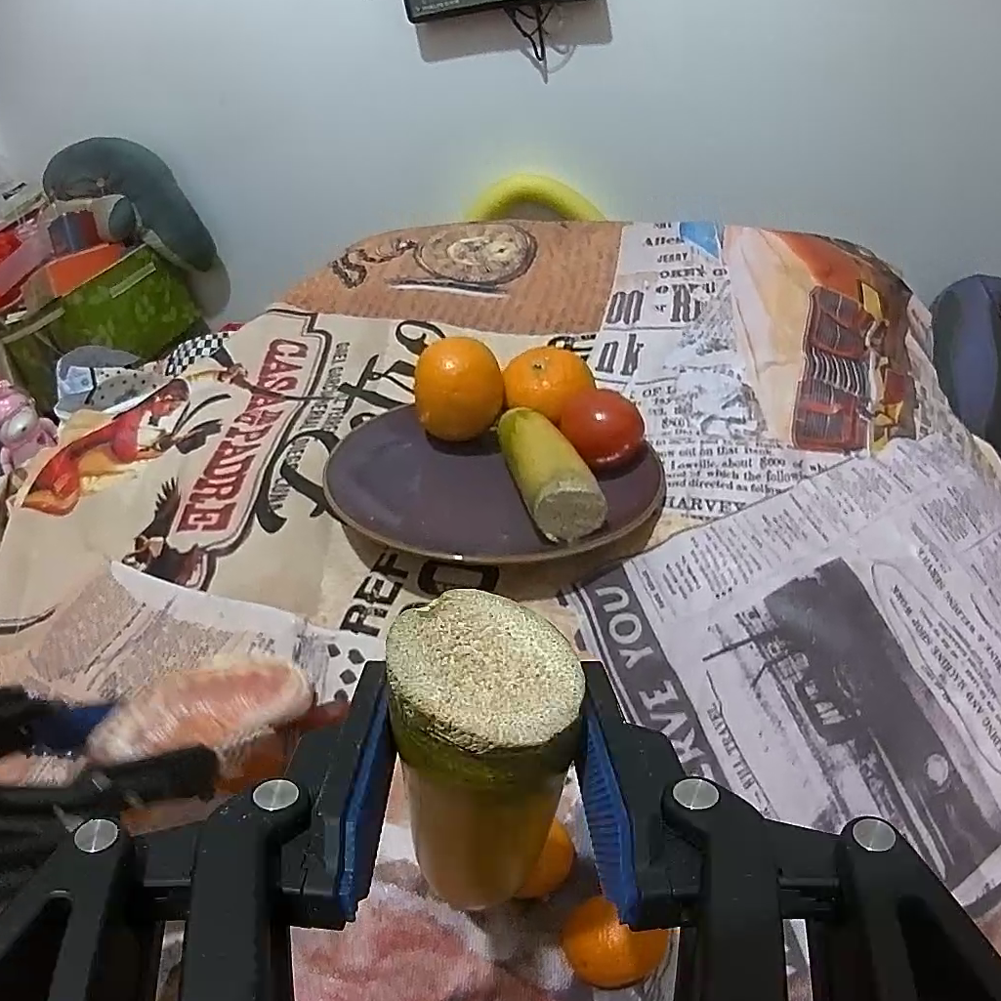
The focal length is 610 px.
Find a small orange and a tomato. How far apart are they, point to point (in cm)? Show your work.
Small orange: pixel (459, 392), depth ≈ 35.8 cm
Tomato: pixel (601, 423), depth ≈ 33.7 cm
Difference across the image ≈ 8.4 cm
Depth difference = 35.8 - 33.7 = 2.1 cm
Total distance = sqrt(difference across the image^2 + depth difference^2) = sqrt(8.4^2 + 2.1^2) = 8.7 cm
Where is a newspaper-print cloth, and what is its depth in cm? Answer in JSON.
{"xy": [845, 630], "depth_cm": 24.6}
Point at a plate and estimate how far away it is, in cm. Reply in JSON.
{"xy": [405, 489], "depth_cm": 35.2}
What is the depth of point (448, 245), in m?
0.60
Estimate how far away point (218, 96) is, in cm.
112.0
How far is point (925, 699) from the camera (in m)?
0.21
